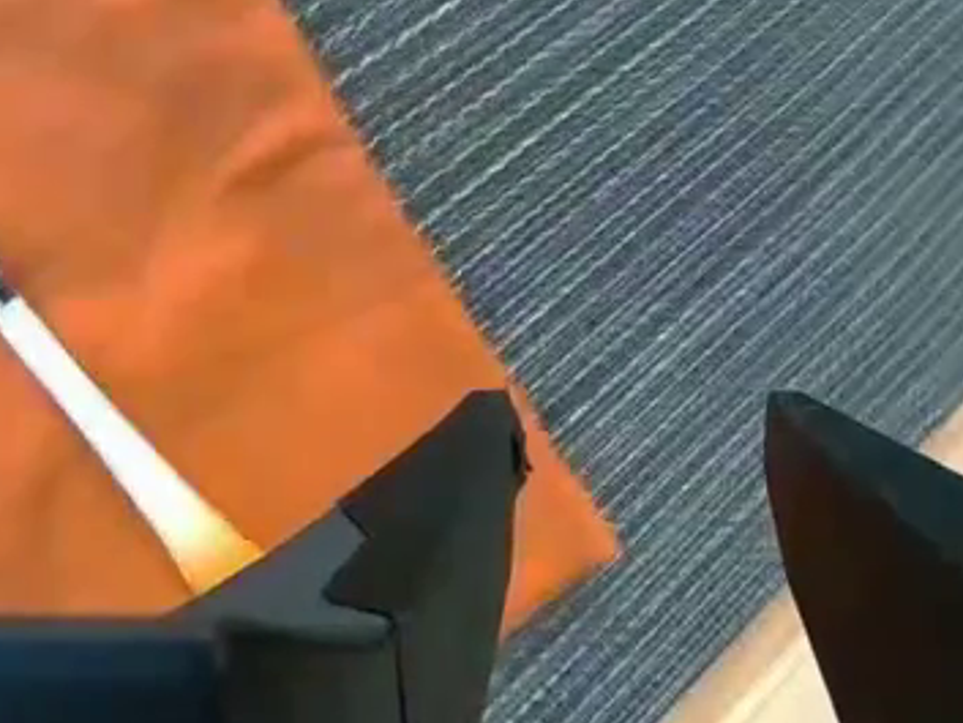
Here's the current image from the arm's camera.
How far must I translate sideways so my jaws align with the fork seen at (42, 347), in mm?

107 mm left

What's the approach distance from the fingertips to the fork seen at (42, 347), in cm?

approximately 5.4 cm

